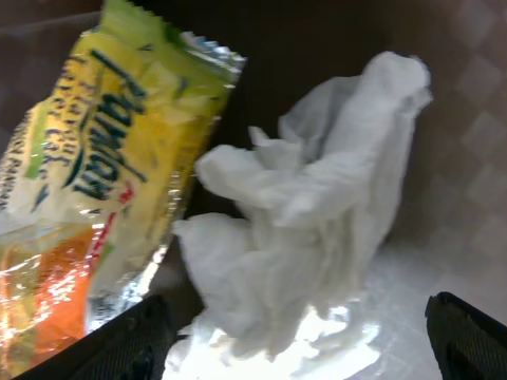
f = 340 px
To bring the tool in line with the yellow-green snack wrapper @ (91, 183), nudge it left.
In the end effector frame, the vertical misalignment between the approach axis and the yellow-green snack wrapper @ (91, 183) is three centimetres up.
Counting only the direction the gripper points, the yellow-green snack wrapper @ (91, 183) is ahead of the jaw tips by two centimetres.
